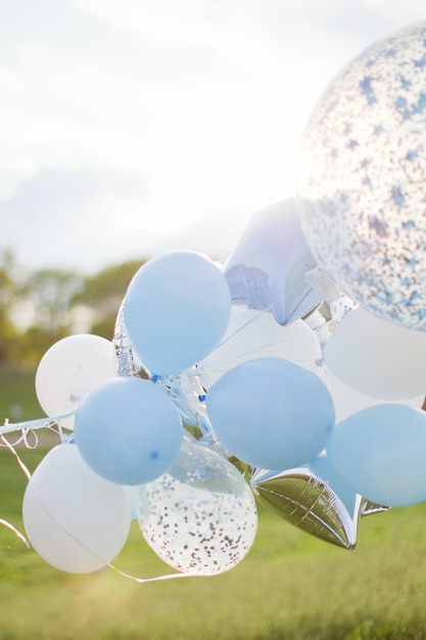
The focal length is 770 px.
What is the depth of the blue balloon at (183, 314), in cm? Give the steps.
Edges: (178, 251), (178, 374)
True span ≈ 21.5 cm
Span in the image = 374 - 251 = 123 px
Depth = focal length · true span / span in the image = 770 · 21.5 / 123 = 134.6 cm
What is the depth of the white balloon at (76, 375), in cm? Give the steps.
Edges: (73, 335), (73, 412)
True span ≈ 18.4 cm
Span in the image = 412 - 335 = 77 px
Depth = focal length · true span / span in the image = 770 · 18.4 / 77 = 184.0 cm
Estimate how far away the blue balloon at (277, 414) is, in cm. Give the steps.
Edges: (207, 412), (334, 412)
True span ≈ 21.2 cm
Span in the image = 334 - 207 = 127 px
Depth = focal length · true span / span in the image = 770 · 21.2 / 127 = 128.5 cm
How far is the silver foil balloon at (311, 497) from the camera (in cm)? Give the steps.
Edges: (256, 470), (354, 549)
True span ≈ 26.0 cm
Span in the image = √((354 - 256)² + (549 - 470)²) = 126 px
Depth = focal length · true span / span in the image = 770 · 26.0 / 126 = 158.9 cm
